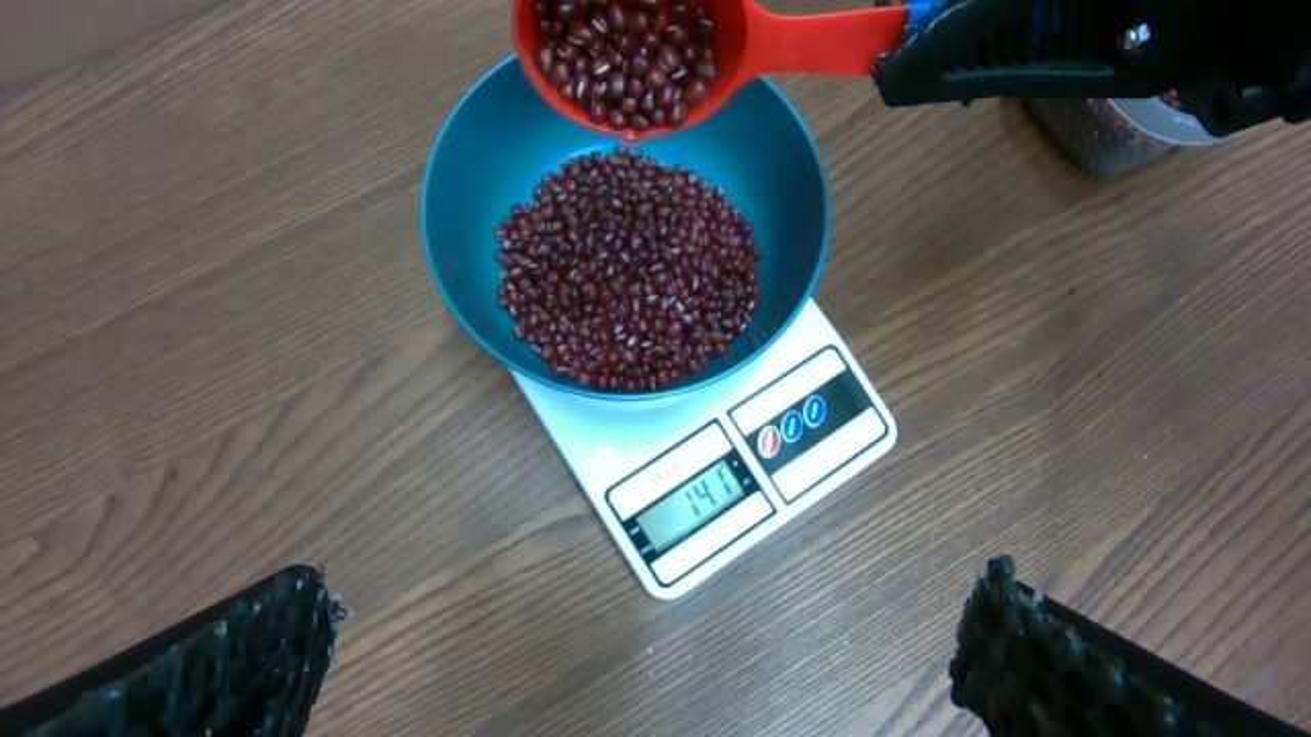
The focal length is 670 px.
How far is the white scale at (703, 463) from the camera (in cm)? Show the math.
True size ~ 15.1 cm
Edges: (587, 492), (836, 335)
Size in pixels = sqrt((836 - 587)**2 + (492 - 335)**2) = 294 px
Depth = focal length * true size / size in pixels = 670 * 15.1 / 294 = 34.4 cm
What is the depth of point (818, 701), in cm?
32.3
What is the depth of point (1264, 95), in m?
0.164
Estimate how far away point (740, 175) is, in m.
0.330
